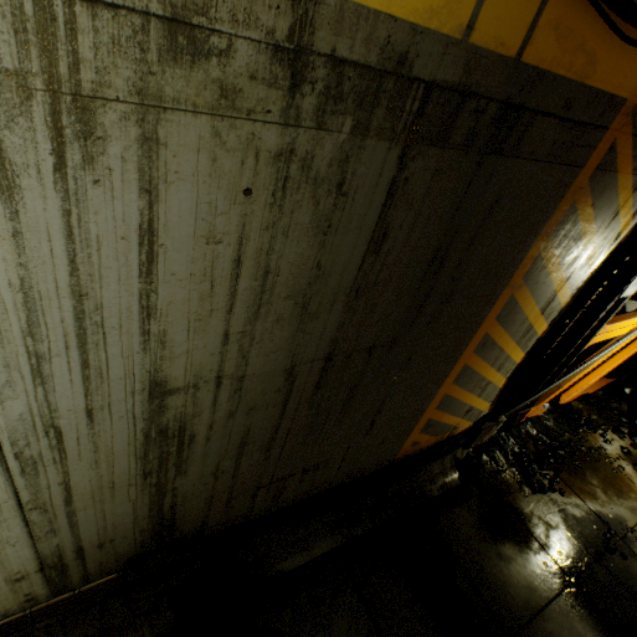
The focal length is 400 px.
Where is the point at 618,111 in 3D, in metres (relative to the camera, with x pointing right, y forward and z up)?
(2.13, 2.90, 1.47)

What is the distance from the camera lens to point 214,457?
10.3 feet

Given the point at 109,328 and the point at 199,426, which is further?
the point at 199,426

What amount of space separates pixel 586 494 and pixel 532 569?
86.4 inches

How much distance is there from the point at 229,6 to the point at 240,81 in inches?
9.1

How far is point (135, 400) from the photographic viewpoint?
2.33 metres

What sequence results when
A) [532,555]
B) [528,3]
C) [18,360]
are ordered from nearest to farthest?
[18,360], [528,3], [532,555]

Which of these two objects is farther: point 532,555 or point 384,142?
point 532,555

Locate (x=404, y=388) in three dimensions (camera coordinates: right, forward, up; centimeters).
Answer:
(87, 410, -71)

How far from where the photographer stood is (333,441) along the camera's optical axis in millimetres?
4081

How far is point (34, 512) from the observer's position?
2502 millimetres

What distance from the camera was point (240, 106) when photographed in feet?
5.19

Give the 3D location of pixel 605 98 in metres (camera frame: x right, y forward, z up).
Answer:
(1.92, 2.73, 1.47)

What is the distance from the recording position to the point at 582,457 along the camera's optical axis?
7.83 m

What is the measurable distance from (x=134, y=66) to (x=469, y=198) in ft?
6.97

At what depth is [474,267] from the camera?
3284mm

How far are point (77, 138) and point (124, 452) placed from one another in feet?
6.51

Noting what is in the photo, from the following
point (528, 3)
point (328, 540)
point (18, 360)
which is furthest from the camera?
point (328, 540)

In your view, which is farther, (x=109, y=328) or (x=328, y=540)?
(x=328, y=540)

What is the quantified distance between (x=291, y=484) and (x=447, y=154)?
350cm

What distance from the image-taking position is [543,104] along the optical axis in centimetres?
246

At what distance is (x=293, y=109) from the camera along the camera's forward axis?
5.59 ft

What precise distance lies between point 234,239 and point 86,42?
3.06 feet
